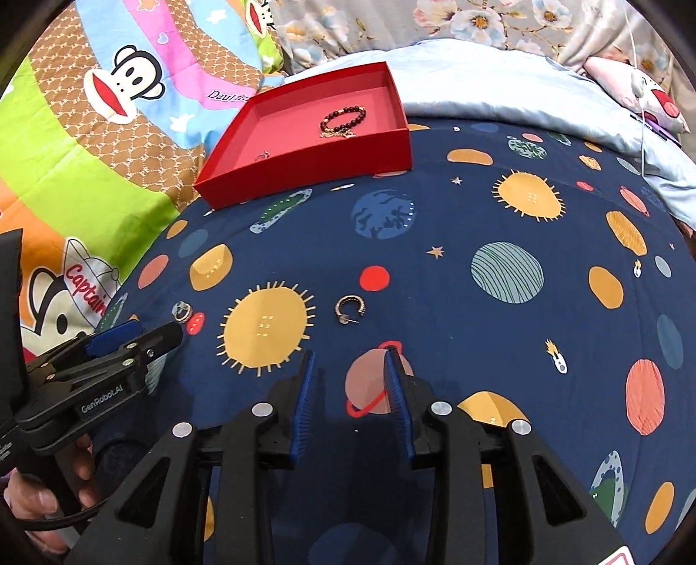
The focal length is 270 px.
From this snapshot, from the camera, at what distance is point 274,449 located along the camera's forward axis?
6.5 cm

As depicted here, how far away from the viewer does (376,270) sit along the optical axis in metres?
0.177

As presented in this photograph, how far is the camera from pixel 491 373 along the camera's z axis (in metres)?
0.119

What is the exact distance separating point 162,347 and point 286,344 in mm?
85

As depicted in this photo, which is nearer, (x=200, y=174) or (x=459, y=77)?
(x=200, y=174)

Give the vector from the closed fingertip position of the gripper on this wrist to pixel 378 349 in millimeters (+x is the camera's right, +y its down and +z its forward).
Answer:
(14, -6, 14)

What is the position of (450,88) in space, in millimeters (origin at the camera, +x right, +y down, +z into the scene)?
(166, -338, 329)

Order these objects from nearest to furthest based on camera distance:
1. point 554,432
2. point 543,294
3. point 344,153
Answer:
point 554,432 < point 543,294 < point 344,153

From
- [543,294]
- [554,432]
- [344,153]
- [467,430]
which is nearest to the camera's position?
[467,430]

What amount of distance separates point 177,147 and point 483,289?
1.751 ft

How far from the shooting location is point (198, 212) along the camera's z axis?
12.08 inches

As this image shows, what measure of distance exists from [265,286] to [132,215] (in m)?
0.265

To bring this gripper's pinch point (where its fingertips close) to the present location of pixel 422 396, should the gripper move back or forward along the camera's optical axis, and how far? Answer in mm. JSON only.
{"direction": "back", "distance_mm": 42}

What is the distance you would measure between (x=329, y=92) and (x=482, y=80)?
322 millimetres

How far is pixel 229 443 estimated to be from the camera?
6.0 cm

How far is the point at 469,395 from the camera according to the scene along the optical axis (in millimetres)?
116

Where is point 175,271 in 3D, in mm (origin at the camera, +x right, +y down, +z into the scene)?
(-176, -21, 233)

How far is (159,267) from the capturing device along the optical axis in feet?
0.818

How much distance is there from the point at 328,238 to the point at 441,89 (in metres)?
0.354

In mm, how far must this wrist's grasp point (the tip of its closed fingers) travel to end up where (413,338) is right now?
38

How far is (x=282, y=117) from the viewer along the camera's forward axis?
1.208 ft

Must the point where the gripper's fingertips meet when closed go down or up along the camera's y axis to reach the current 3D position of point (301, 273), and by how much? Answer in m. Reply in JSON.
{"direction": "up", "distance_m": 0.050}

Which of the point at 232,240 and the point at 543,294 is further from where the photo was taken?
the point at 232,240

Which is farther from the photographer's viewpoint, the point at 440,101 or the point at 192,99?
the point at 192,99

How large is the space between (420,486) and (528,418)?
61 mm

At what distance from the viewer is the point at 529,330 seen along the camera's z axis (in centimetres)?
12.5

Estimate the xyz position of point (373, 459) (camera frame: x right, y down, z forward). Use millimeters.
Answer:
(11, 78, 109)
